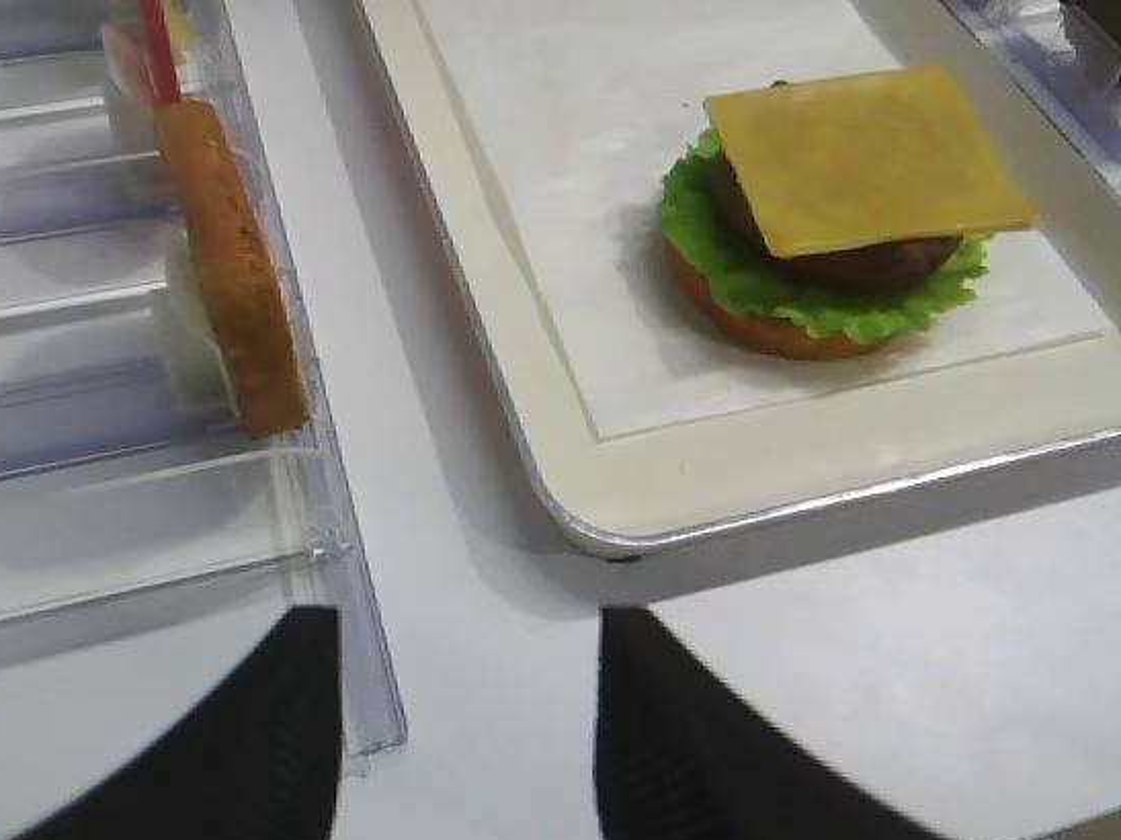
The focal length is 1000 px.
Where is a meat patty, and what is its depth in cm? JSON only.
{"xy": [886, 267], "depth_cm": 33.5}
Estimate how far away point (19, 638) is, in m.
0.293
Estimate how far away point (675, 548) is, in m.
0.309
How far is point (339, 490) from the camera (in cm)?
32.4
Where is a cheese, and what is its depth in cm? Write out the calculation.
Location: (849, 162)
Endpoints: (740, 176), (992, 145)
Apparent size = √((992 − 740)² + (176 − 145)²) = 254 px
Real size ≈ 8.7 cm
Depth = focal length × real size / apparent size = 1000 × 8.7 / 254 = 34.3 cm
